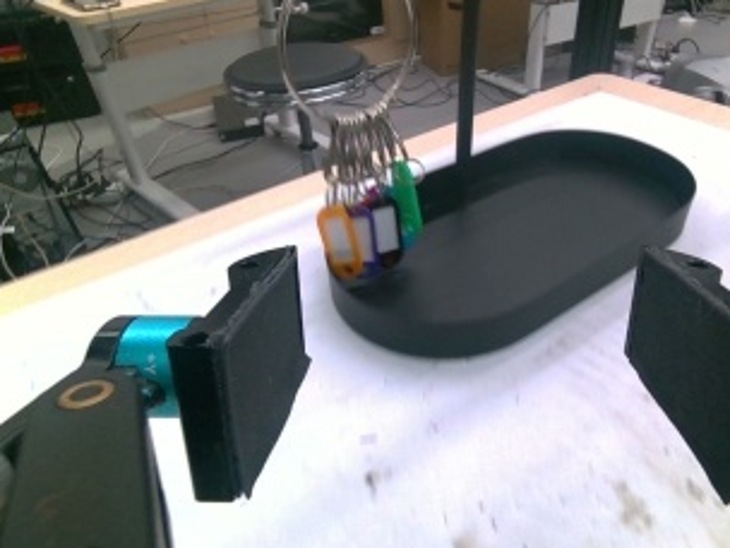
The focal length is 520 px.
The distance of the spot at column 476, row 489 from the tray at column 584, row 229 is about 0.226m.
In this image, the depth of the tags at column 375, row 229 is roughly 0.315m.
The camera sees the tray at column 584, row 229 at a depth of 0.376m.
The straight-line distance between the spot at column 166, row 133 and the tags at column 375, row 229 is 2.143m.
The scene depth at the spot at column 704, row 198 is 0.395m.
Measured from the camera, the spot at column 354, row 87 is 1.119m away.
Going straight from the spot at column 606, row 27 to the spot at column 130, row 248 covers 1.264m.
